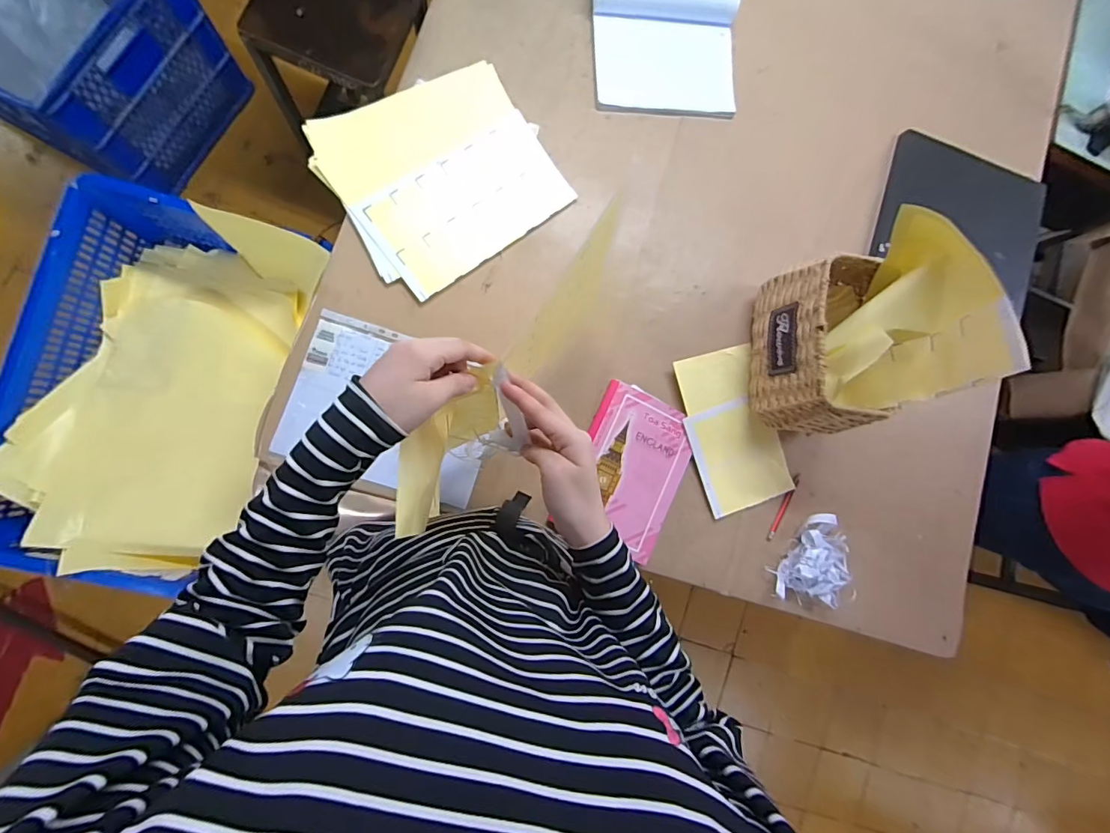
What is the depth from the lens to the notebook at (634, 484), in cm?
77.2
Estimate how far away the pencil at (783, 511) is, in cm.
82.0
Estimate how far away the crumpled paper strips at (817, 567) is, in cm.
80.6
